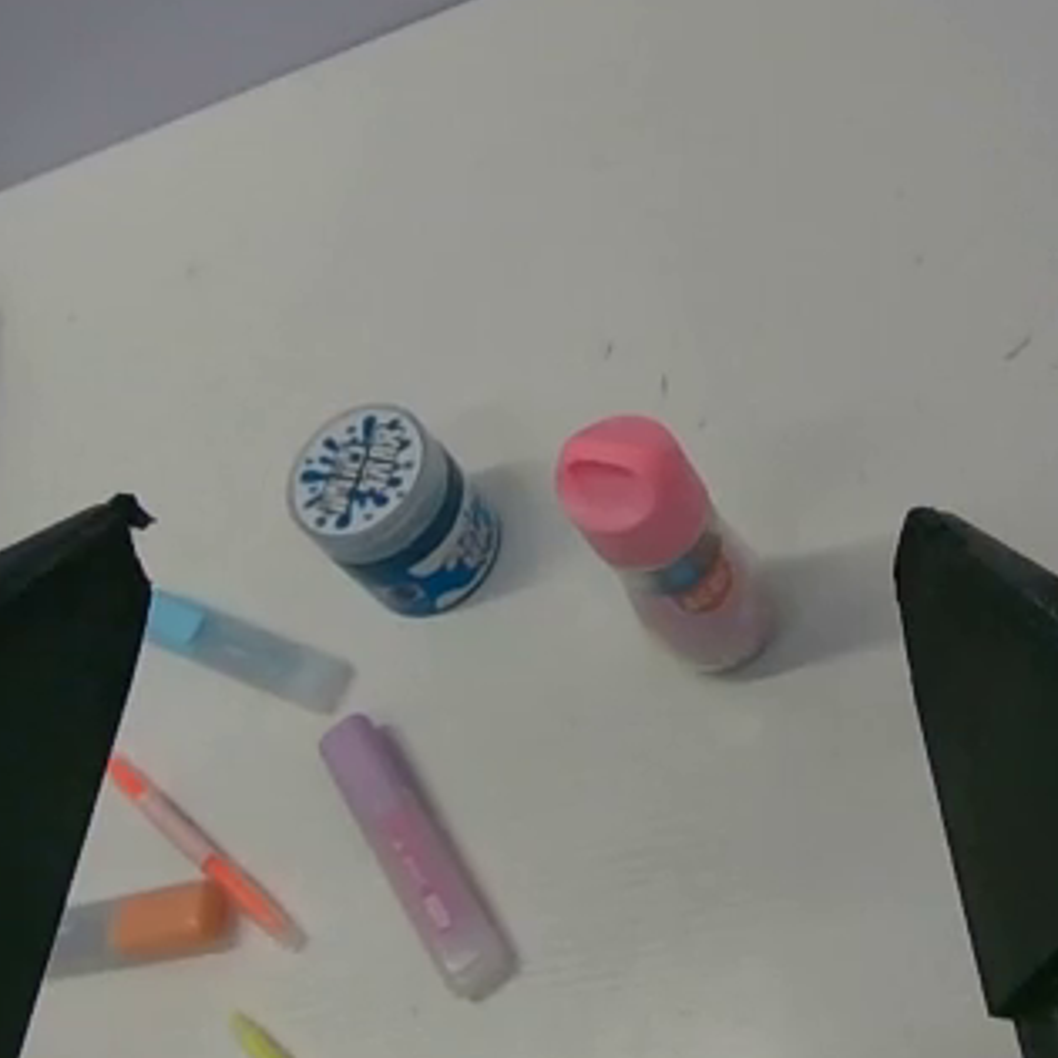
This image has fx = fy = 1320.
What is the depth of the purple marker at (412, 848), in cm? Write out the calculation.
True size ≈ 11.5 cm
Edges: (343, 724), (490, 988)
Apparent size = √((490 − 343)² + (988 − 724)²) = 302 px
Depth = focal length × true size ÷ apparent size = 1320 × 11.5 ÷ 302 = 50.3 cm
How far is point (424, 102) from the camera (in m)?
0.755
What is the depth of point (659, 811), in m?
0.473
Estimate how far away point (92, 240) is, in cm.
80.1
